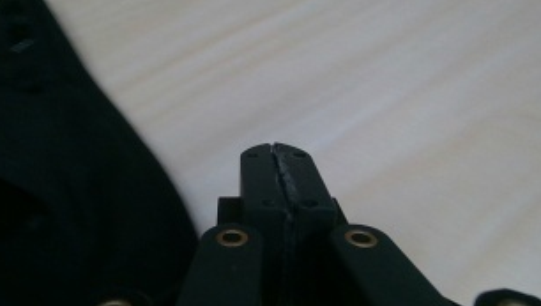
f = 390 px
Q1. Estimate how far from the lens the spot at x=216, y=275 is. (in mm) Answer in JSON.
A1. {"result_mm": 62}

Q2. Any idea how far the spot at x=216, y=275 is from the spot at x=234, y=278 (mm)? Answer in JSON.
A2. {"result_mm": 3}

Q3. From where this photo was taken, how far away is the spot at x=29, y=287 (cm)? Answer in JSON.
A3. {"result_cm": 11.9}

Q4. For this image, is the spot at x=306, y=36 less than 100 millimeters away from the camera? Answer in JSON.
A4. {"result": false}

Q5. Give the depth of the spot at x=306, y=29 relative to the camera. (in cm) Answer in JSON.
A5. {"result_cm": 19.9}

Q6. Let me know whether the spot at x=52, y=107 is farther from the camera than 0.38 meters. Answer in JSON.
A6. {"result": false}

